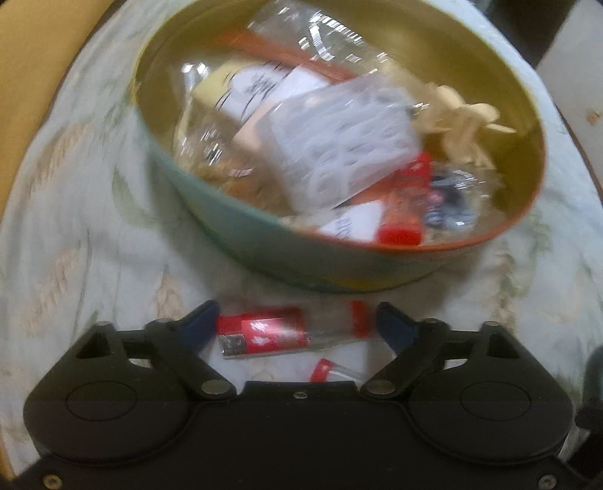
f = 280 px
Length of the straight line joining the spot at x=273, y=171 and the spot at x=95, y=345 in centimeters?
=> 11.1
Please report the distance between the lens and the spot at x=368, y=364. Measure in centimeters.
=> 14.7
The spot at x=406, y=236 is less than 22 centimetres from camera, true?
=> Yes
